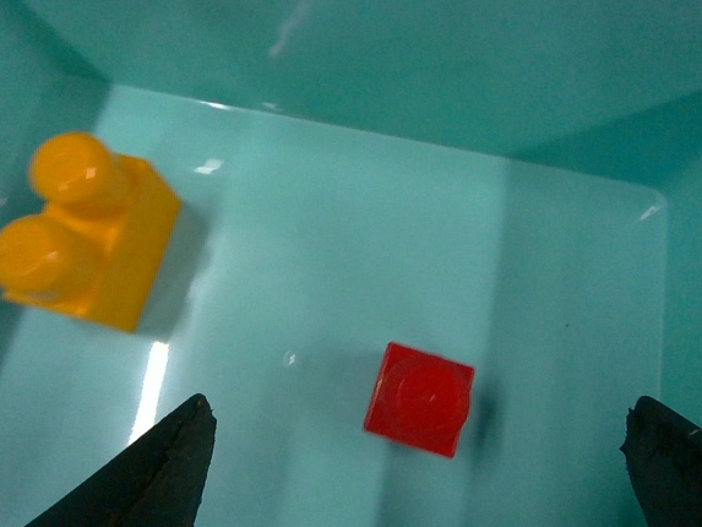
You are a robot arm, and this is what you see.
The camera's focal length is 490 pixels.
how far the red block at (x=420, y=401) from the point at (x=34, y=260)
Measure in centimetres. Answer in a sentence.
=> Measured point to point, the red block at (x=420, y=401) and the point at (x=34, y=260) are 12.3 centimetres apart.
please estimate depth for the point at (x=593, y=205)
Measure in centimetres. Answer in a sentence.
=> In camera coordinates, the point at (x=593, y=205) has a depth of 21.1 centimetres.
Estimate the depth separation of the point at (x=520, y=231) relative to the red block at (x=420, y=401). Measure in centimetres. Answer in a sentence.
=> The depth gap between the red block at (x=420, y=401) and the farther point at (x=520, y=231) is 7.0 centimetres.
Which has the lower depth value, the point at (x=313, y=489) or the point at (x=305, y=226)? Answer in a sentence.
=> Weighing the point at (x=313, y=489) against the point at (x=305, y=226) for camera distance, the nearer is the point at (x=313, y=489).
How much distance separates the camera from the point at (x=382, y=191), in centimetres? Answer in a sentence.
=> In this image, the depth of the point at (x=382, y=191) is roughly 21.7 centimetres.
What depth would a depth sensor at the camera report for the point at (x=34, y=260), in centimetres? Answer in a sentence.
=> The point at (x=34, y=260) has a depth from the camera of 15.3 centimetres.
